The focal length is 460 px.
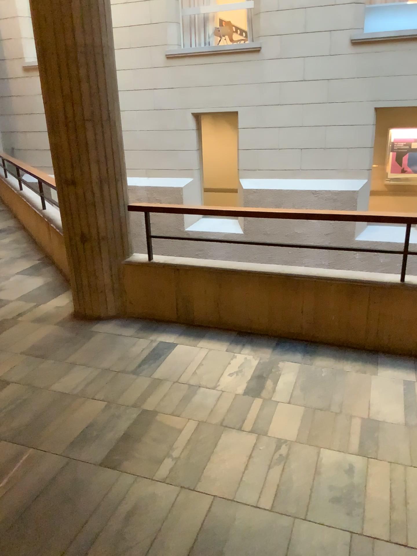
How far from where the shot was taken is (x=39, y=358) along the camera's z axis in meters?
3.17

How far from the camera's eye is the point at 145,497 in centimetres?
200

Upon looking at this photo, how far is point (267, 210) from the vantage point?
10.4 feet

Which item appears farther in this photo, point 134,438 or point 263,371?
point 263,371

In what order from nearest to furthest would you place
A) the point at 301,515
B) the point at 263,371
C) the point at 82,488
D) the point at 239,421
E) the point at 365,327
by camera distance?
the point at 301,515 → the point at 82,488 → the point at 239,421 → the point at 263,371 → the point at 365,327

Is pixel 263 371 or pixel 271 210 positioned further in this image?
pixel 271 210

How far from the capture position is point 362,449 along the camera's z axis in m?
2.24

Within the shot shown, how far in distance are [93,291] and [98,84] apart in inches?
60.8

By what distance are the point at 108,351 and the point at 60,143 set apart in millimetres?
1535

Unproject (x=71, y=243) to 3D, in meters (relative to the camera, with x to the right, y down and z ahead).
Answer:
(-1.03, -0.22, 3.50)

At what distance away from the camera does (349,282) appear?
10.2 ft

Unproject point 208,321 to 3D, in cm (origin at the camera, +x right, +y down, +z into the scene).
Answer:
(1, 38, 354)

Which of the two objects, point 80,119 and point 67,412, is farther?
point 80,119

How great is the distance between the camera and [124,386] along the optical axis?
282 centimetres

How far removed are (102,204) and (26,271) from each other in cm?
187

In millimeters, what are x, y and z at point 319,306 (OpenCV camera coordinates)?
(782, 241, 3229)

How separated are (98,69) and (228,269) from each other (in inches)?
66.0

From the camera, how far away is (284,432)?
238 centimetres

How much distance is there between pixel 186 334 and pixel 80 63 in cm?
204

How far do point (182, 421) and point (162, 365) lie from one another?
2.03ft

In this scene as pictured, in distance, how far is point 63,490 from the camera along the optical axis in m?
2.05

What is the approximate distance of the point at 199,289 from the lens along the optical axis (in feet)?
11.6

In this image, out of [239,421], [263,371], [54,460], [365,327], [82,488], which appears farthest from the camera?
[365,327]
